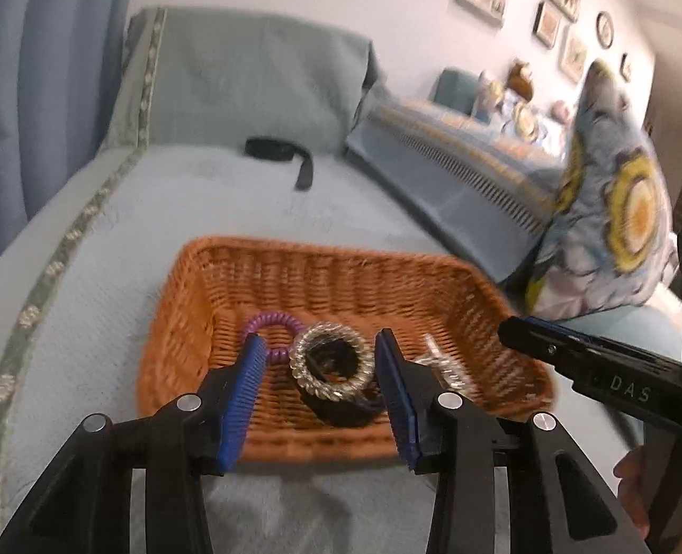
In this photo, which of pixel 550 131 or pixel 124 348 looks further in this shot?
pixel 550 131

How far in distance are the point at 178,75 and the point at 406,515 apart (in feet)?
3.373

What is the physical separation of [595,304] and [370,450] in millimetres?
418

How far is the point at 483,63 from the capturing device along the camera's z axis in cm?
116.2

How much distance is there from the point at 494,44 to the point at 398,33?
532 mm

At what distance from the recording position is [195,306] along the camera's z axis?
0.228m

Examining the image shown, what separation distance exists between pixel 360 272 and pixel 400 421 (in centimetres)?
22.5

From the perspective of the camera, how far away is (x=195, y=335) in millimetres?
213

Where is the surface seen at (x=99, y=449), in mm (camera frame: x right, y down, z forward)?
(-56, 42, 53)

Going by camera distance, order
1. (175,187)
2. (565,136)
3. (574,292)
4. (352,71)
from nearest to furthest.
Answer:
(574,292) → (175,187) → (352,71) → (565,136)

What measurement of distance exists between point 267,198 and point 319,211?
0.093m

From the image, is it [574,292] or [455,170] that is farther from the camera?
[455,170]

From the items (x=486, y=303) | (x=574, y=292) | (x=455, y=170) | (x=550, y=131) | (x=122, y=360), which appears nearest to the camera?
(x=122, y=360)

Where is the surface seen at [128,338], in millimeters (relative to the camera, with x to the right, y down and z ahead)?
(-176, 54, 227)

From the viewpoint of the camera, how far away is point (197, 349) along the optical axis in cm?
21.0

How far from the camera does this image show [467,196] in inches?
22.12

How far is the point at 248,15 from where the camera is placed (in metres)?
0.702

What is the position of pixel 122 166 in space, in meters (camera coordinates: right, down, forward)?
(-0.477, -0.237, 0.565)

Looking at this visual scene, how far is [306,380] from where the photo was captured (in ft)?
0.562

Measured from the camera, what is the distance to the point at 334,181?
2.375 ft

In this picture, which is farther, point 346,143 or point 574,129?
point 346,143

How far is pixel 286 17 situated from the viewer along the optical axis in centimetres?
74.6

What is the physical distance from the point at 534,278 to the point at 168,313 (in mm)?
447
